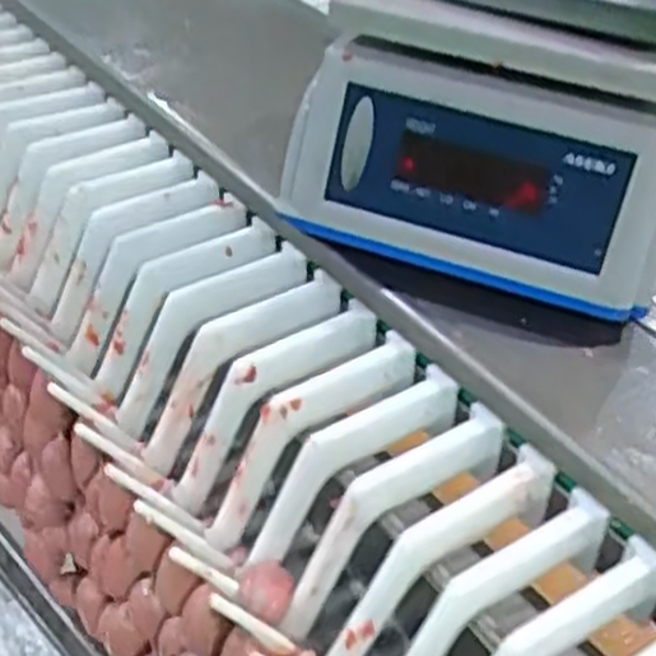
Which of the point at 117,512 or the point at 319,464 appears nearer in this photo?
the point at 319,464

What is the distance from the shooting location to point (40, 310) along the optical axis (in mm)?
730

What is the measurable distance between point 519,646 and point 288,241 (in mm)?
318

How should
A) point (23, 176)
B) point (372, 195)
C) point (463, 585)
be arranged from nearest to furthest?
point (463, 585) < point (372, 195) < point (23, 176)

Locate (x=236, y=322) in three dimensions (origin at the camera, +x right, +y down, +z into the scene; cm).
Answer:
(-5.5, -0.3, 58.9)

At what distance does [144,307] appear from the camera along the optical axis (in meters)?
0.63

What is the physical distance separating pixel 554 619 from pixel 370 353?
0.20 m

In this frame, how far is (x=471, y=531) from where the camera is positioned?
48.3cm

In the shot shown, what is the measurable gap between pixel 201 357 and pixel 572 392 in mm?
220

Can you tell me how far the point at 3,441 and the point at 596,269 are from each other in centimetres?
50.2

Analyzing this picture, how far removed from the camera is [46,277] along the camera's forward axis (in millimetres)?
725

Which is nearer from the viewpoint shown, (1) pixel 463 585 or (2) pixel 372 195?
(1) pixel 463 585

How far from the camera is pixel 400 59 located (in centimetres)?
56.7

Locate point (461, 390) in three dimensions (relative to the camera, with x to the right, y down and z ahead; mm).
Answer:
(76, 35, 548)

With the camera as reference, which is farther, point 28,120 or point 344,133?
point 28,120

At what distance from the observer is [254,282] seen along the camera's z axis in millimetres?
621

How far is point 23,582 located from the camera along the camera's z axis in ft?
2.86

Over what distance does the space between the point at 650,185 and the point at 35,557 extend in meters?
0.57

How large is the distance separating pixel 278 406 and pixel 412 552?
11.4cm

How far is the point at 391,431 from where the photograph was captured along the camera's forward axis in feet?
1.75

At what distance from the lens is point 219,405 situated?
566 millimetres

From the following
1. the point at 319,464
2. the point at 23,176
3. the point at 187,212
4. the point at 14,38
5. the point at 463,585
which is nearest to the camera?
the point at 463,585

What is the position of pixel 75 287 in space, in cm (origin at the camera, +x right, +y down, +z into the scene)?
(-18.1, -2.9, 70.4)
